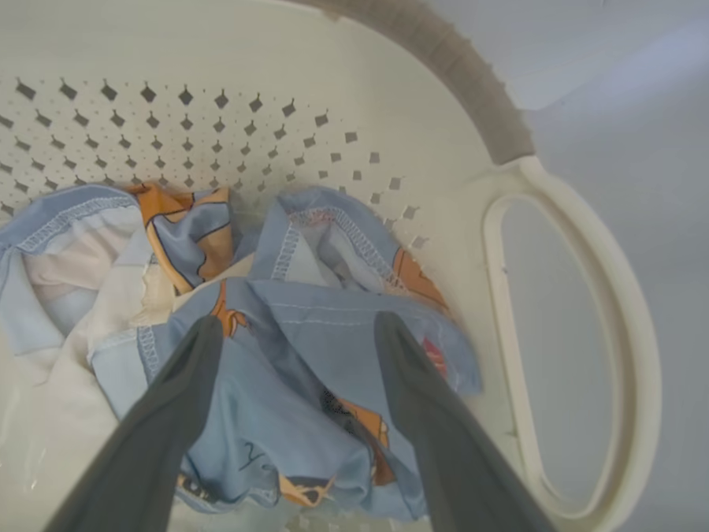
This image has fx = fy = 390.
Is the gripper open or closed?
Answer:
The gripper is open, with a gap between its two fingers.
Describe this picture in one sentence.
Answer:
Two grey gripper fingers reach over a white plastic basket with diamond-shaped holes, which holds crumpled blue fabric with an orange pattern.
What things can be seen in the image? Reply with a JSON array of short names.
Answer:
["white plastic basket with a handle", "blue fabric with orange patterns", "two grey gripper fingers"]
how far away is the blue clothes near (309, 375) from the basket near (42, 139)
In inches, please. Format: JSON
Answer:
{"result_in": 5.2}
